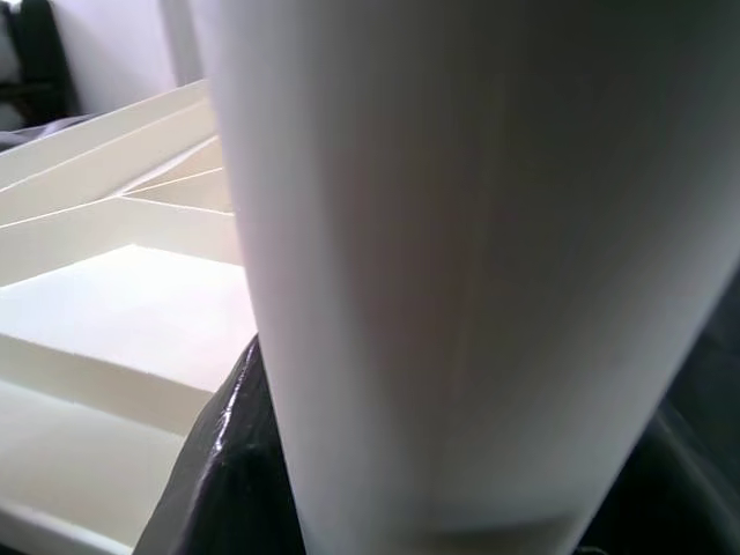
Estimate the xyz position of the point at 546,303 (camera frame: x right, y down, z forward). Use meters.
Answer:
(0.019, 0.003, 0.050)

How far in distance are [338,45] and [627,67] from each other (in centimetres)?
2.5

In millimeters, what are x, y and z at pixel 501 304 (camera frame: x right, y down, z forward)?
(14, 4, 50)

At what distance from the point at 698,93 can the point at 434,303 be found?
31 mm

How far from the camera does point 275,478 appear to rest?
6.0 centimetres

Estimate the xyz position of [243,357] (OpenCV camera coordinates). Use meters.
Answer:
(-0.020, 0.013, 0.073)

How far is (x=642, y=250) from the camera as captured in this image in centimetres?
4.9

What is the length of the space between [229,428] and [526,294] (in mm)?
41

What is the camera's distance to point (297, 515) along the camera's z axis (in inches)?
2.48

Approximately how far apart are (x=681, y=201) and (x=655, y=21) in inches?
0.72

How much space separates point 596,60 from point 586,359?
0.03 m

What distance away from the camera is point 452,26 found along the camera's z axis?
0.04 metres

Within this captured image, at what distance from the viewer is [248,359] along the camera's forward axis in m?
0.07

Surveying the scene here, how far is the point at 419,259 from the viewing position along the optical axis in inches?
1.94

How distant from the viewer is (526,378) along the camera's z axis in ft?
0.18

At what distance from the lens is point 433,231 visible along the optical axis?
4.7 cm

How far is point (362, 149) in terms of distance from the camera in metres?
0.05
